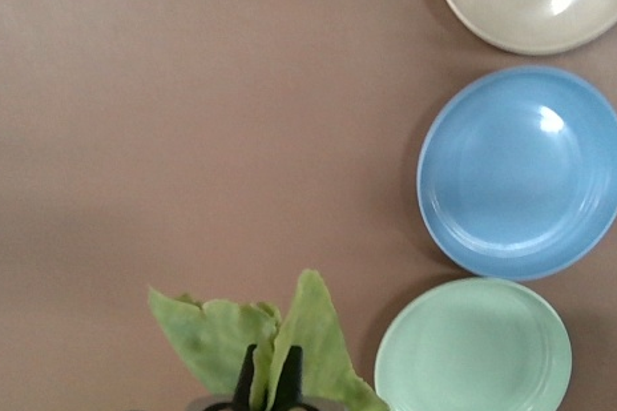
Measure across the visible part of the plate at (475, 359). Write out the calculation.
Actual size ≈ 19.3 cm
Edge pixels: (397, 316), (558, 405)
Apparent size = √((558 − 397)² + (405 − 316)²) = 184 px
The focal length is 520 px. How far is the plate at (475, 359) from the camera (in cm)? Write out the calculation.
Distance = focal length × actual size ÷ apparent size = 520 × 19.3 ÷ 184 = 54.5 cm
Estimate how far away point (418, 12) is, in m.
0.460
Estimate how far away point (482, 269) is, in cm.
49.2
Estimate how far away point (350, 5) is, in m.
0.456
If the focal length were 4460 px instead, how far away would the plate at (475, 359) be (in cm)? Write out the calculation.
Distance = focal length × actual size ÷ apparent size = 4460 × 19.3 ÷ 184 = 467.8 cm
